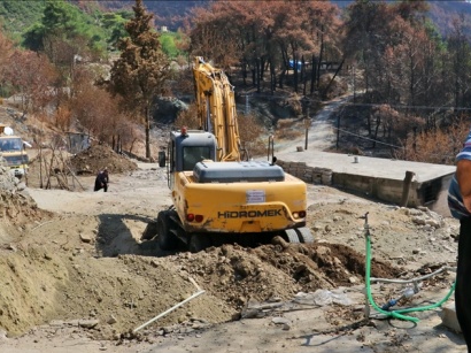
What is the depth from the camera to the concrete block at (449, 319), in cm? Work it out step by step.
Edges: (448, 301), (456, 333)
True size across the view: about 27.7 cm
Apparent size = sqrt((456 - 448)^2 + (333 - 301)^2) = 33 px
Focal length: about 610 px
Depth = focal length * true size / apparent size = 610 * 27.7 / 33 = 512.0 cm
